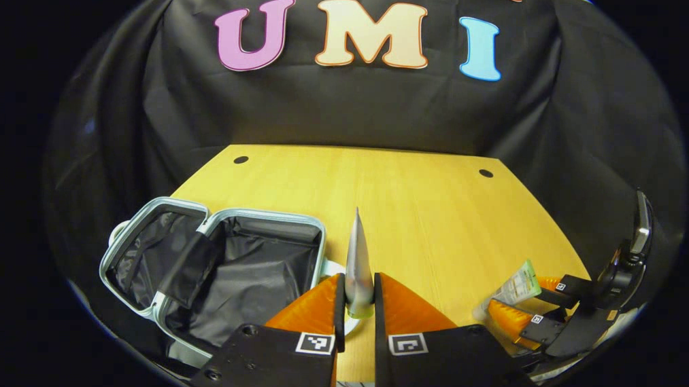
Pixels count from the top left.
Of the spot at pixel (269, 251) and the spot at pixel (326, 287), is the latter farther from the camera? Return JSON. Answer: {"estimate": false}
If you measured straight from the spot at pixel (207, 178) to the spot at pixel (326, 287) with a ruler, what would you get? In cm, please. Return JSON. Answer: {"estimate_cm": 65.5}
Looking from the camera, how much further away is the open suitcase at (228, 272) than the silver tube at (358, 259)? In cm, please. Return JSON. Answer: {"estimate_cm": 20.5}
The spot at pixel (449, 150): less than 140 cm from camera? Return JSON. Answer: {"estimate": true}
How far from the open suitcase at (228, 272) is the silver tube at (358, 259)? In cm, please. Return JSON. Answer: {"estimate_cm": 31.9}
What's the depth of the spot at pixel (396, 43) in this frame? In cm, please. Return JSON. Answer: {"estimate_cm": 49.0}
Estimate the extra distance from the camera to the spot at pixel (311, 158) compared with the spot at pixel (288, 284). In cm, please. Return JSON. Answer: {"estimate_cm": 38.8}
